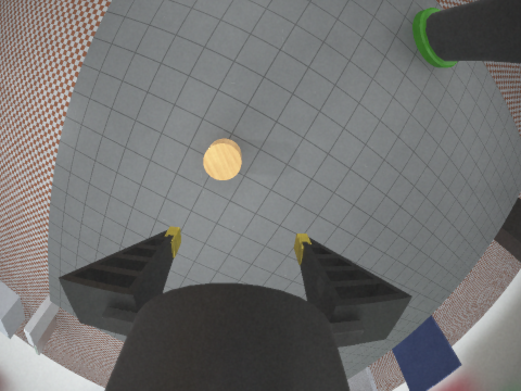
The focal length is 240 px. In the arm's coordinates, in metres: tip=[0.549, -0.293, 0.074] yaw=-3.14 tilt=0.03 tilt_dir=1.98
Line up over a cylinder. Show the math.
Cylinder: pixel (223, 160)
Where the gripper would land: (240, 163)
Gap right in the picture ≈ -0.019 m
Gap up in the picture ≈ 0.011 m
Picture right, in the arm's axes = (cos(yaw), sin(yaw)) = (cos(-3.14), sin(-3.14)) = (-1.000, -0.002)
Picture up, in the arm's axes = (-sin(yaw), cos(yaw)) = (0.002, -1.000)
Move = gap right × picture right + gap up × picture up = -0.019 × (-1.000, -0.002) + 0.011 × (0.002, -1.000) = (0.019, -0.011) m
Target = tip + move = (0.549, -0.293) + (0.019, -0.011) = (0.568, -0.304) m
Distance to move = √(0.019² + (-0.011)²) = 0.022 m
Lined up already (within 0.02 m)? 0.022 ≥ 0.02, so no
